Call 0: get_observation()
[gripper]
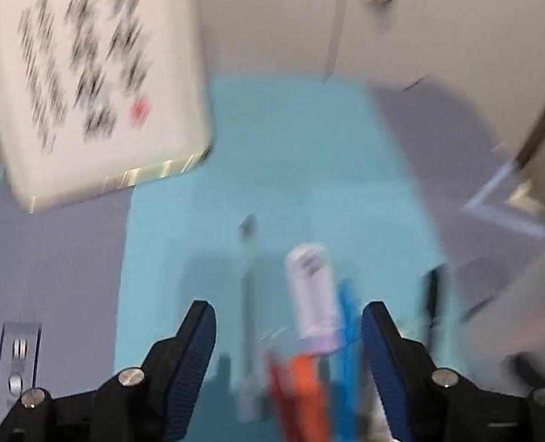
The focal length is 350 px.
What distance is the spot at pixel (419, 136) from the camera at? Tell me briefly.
The camera is 35.8cm from the spot at pixel (419, 136).
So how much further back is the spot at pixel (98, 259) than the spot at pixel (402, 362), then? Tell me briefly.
Roughly 16.3cm farther from the camera.
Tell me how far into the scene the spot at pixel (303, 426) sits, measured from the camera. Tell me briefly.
17.5cm or so.
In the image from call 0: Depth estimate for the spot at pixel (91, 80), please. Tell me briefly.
24.3cm from the camera.
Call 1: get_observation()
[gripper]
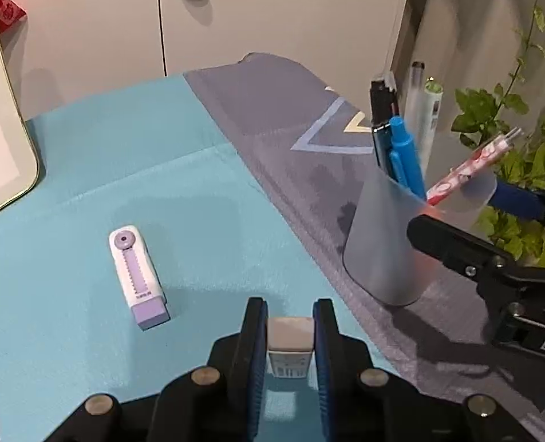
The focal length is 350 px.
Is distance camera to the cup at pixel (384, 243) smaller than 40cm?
Yes
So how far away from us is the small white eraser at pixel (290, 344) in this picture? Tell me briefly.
The small white eraser at pixel (290, 344) sits about 11.7cm away.
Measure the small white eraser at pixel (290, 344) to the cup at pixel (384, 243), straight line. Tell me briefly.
Approximately 9.8cm.
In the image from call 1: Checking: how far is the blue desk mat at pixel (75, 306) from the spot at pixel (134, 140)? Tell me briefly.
About 18.1cm.
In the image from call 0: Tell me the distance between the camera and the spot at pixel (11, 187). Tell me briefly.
Its depth is about 25.3cm.
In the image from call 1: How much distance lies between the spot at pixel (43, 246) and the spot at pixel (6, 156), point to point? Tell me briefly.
Best guess: 10.0cm.
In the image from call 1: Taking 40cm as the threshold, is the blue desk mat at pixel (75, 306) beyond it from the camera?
No
